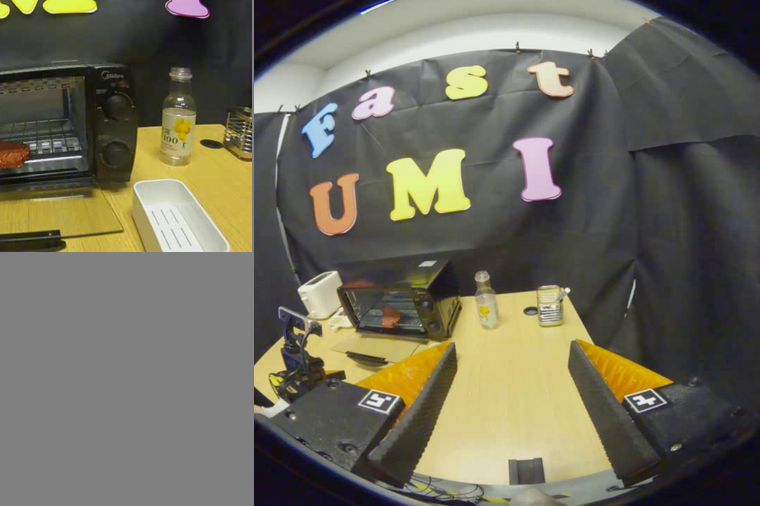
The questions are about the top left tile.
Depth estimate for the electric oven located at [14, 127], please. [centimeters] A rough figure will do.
Roughly 53 cm

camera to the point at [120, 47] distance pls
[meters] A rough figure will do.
Roughly 0.72 m

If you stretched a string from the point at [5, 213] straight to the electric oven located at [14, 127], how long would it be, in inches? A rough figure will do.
Roughly 11 in

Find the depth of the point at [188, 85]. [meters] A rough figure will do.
Roughly 0.45 m

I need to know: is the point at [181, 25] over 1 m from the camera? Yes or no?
No

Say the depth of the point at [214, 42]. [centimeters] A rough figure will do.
Roughly 80 cm

